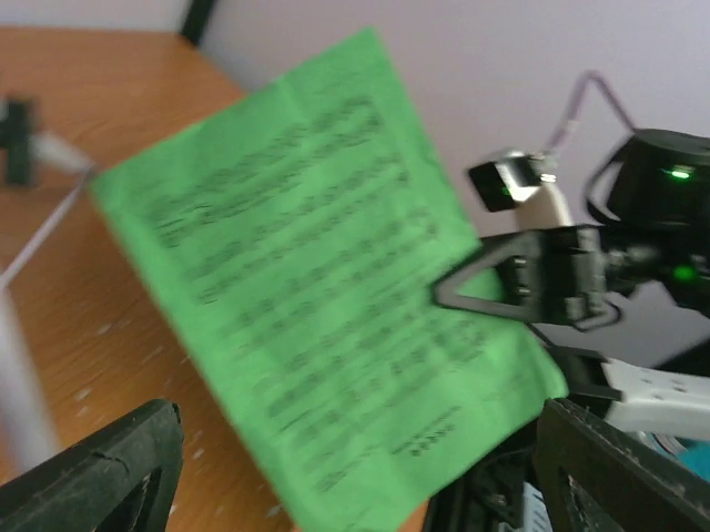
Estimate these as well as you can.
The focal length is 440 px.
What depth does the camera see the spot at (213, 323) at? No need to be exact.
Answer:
Around 23 centimeters.
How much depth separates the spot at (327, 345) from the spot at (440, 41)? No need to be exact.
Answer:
Around 38 centimeters.
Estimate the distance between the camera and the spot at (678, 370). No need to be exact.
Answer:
Around 67 centimeters.
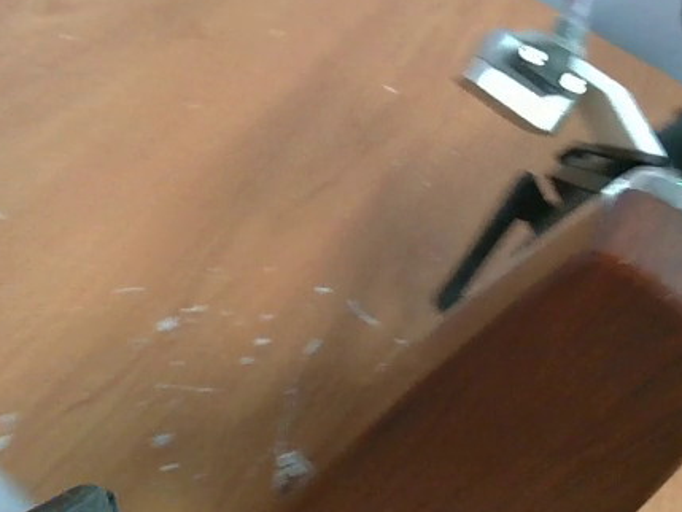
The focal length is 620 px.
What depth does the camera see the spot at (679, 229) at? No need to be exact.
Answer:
Around 10 centimeters.
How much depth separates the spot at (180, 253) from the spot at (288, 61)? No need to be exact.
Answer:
Around 12 centimeters.
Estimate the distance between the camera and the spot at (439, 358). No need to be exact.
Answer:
Around 13 centimeters.
